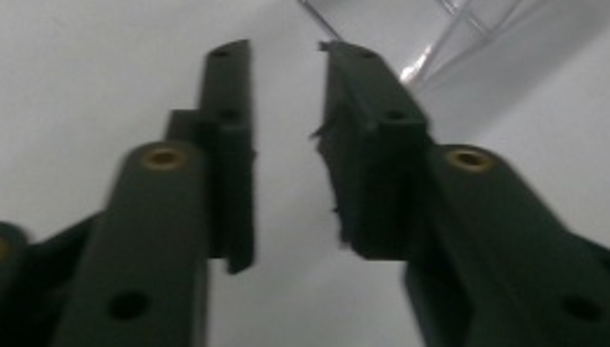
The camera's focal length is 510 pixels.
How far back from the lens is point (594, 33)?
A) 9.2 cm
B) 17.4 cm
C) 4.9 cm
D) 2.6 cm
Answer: B
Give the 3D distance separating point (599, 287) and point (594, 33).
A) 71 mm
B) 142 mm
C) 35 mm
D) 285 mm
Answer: B
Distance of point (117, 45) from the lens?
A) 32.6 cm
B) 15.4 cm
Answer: B
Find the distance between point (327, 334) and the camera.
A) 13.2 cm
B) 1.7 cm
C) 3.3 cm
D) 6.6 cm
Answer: A
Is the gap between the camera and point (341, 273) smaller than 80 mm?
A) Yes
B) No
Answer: B
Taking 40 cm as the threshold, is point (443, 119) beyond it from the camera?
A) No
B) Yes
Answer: A
